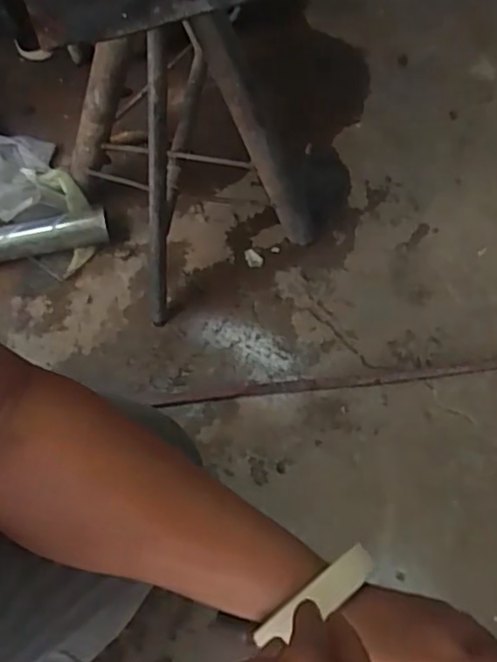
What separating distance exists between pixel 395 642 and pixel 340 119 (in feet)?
2.672

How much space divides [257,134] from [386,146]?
0.983 ft

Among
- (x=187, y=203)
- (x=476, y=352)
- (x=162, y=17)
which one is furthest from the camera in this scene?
(x=187, y=203)

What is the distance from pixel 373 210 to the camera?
96.2 centimetres

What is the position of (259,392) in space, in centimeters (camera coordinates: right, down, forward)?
(1.5, 7.6, 85.7)

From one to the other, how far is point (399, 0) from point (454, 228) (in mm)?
517

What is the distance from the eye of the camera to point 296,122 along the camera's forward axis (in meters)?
1.025

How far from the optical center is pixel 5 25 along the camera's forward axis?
1.038 m

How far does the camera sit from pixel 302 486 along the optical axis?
816 mm

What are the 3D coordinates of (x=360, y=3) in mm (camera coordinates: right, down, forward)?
(205, -598, 1100)

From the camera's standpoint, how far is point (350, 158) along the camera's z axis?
0.998 metres

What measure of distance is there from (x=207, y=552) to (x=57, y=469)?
105mm

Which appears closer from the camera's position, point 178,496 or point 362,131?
point 178,496

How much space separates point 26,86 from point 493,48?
0.838m

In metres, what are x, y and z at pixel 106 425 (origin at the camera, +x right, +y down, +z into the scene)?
(-0.091, 0.058, 0.426)

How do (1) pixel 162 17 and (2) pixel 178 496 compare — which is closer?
(2) pixel 178 496

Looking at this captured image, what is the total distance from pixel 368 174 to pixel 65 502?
0.732 metres

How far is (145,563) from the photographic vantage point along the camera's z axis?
424mm

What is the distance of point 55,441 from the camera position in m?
0.412

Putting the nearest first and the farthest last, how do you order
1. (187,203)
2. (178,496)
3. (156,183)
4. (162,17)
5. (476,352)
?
(178,496)
(162,17)
(156,183)
(476,352)
(187,203)

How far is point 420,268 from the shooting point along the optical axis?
908mm

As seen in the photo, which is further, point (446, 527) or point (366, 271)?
point (366, 271)

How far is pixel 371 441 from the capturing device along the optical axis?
83.6 cm
